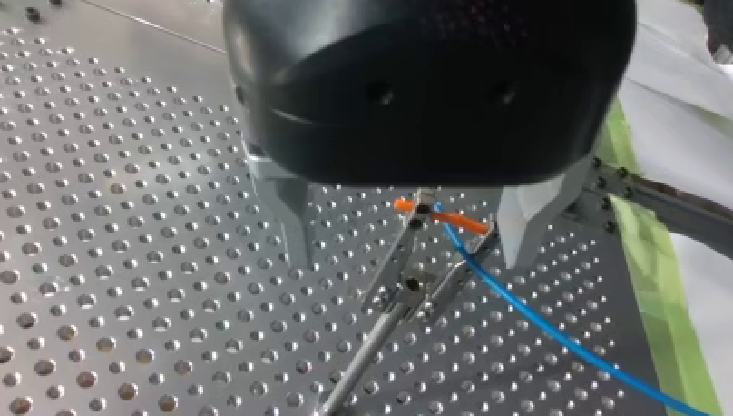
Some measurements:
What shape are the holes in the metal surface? The holes are round.
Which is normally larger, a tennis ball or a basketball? A basketball is normally larger than a tennis ball.
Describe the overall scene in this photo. A black gripper body with grey fingers hangs over a silver metal surface covered in holes. Below it, a metal holder on a rod sits beside a small orange piece and a blue cable that runs to the lower right. Green tape and white sheeting are visible along the right side.
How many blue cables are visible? One blue cable.
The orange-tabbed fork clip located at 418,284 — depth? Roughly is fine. approx. 213 mm
